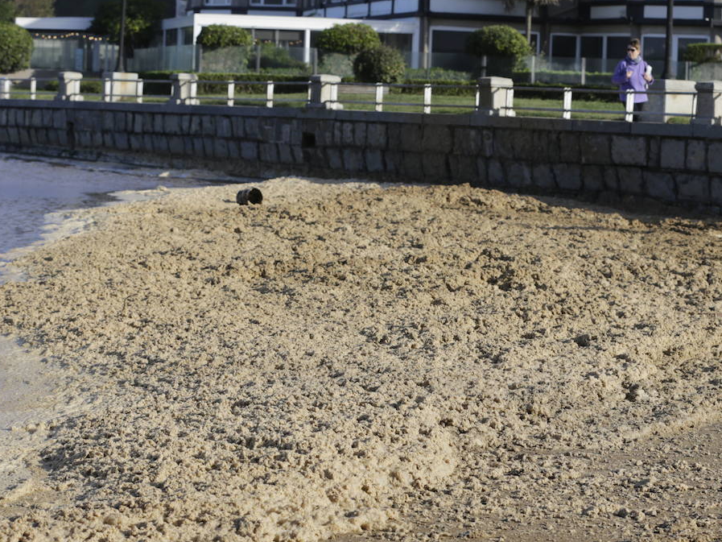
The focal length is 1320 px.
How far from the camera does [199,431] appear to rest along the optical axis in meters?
7.12

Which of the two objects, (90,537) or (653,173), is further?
(653,173)

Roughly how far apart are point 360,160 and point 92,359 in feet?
51.6

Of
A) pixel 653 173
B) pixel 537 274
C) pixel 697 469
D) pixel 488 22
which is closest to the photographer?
pixel 697 469

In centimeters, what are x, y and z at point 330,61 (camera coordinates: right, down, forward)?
(-90, -617, 3892)

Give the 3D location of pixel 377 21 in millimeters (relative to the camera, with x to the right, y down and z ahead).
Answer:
(580, -8540, 45163)

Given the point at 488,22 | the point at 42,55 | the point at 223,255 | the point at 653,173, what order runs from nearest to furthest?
the point at 223,255
the point at 653,173
the point at 488,22
the point at 42,55

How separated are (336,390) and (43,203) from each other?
14.9 m

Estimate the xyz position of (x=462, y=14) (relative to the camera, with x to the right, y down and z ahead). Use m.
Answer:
(3.38, -8.54, 43.94)

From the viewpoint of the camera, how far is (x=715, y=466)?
6.60m

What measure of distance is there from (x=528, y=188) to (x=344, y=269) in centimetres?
908

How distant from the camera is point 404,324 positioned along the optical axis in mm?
10027

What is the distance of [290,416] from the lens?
7.32 meters

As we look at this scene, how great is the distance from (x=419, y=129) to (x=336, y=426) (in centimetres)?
1647

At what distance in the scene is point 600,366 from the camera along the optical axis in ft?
28.5

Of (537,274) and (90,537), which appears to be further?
(537,274)

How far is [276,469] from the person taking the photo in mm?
6377

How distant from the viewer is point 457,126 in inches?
878

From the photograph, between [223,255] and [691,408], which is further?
[223,255]

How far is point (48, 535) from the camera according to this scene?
5491mm

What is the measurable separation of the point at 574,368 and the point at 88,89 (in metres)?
38.7

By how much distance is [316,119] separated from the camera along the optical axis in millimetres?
25987

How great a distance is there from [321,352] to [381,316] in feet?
4.58
